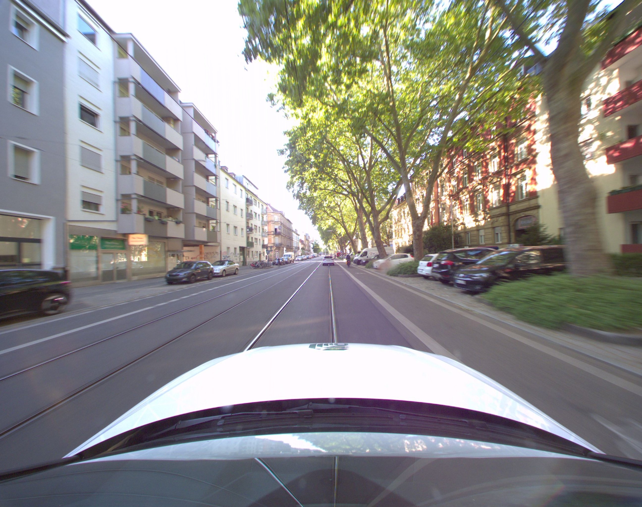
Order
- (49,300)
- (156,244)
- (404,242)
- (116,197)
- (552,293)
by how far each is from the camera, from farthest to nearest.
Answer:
(404,242) > (156,244) > (116,197) > (49,300) > (552,293)

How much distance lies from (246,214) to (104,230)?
93.4 feet

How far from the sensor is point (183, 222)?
2482cm

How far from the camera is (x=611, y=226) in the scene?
14.3 meters

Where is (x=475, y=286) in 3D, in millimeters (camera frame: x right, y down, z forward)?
(5098, 1169, 8172)

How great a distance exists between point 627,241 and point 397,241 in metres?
44.4

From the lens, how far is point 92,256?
50.8 feet

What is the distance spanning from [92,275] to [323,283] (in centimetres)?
1513

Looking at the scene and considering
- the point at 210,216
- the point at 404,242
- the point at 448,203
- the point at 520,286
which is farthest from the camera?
the point at 404,242

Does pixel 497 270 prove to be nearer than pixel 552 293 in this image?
No

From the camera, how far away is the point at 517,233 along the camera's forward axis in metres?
21.9

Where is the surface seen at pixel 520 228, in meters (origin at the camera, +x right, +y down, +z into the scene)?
(17.34, -2.04, 21.43)

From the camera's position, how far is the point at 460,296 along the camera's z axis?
8.38 m

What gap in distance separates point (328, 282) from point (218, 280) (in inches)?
369

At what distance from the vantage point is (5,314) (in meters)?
6.62

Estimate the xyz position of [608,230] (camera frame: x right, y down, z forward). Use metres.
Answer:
(17.10, -1.28, 14.52)

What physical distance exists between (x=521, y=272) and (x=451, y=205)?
72.0ft

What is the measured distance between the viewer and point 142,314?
697cm

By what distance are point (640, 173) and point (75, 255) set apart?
3350cm

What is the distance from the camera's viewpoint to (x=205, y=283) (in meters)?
16.9

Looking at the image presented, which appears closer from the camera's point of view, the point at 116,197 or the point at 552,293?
the point at 552,293

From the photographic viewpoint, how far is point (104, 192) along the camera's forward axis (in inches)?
645
